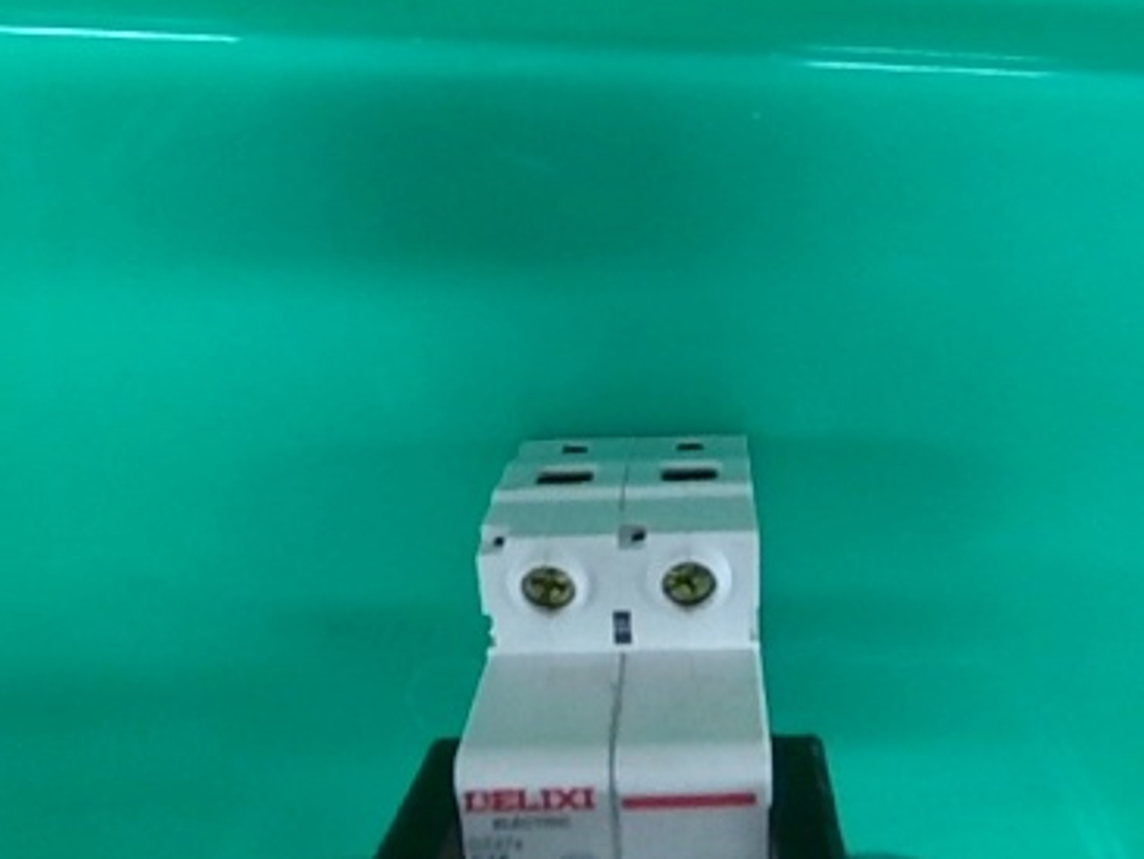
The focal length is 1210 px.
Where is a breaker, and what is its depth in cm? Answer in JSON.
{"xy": [617, 748], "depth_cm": 14.0}
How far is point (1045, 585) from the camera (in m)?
0.20
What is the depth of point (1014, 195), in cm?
18.3
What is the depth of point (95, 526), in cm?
19.9
